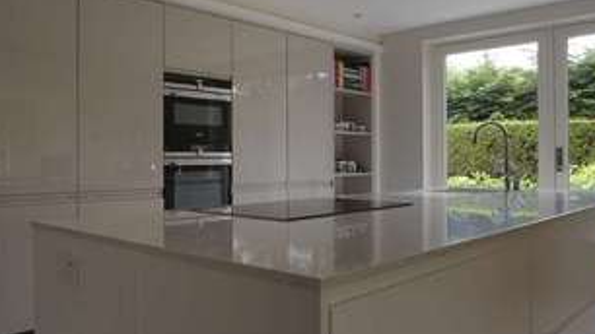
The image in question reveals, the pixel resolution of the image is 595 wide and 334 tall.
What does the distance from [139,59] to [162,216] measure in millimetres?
1973

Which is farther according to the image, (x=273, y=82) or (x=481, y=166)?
(x=481, y=166)

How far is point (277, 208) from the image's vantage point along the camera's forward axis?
2.14 m

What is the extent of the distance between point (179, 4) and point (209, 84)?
0.60 metres

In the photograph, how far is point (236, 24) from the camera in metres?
4.15

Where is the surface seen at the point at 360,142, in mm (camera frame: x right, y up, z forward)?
(640, 253, 5679)

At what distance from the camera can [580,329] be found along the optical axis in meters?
2.42

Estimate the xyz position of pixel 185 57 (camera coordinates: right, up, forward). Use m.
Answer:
(-0.79, 0.77, 3.77)

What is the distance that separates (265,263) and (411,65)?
15.4 feet

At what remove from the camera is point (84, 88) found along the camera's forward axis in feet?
10.5

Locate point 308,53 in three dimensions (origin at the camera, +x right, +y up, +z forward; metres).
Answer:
(0.08, 1.01, 4.84)

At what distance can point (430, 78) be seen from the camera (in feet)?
17.9

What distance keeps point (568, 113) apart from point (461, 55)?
1135mm

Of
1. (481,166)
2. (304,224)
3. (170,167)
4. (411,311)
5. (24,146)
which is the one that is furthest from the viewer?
(481,166)

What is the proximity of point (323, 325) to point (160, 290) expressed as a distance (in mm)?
480

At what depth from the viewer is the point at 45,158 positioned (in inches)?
120

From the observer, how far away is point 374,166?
218 inches

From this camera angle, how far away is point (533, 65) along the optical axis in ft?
15.9

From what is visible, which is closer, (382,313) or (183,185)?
(382,313)

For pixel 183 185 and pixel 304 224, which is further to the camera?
pixel 183 185

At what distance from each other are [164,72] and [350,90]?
228 cm

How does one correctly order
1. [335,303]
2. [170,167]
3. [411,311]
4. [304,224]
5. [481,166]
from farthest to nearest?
[481,166] → [170,167] → [304,224] → [411,311] → [335,303]

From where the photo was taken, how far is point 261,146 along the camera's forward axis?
4352 mm
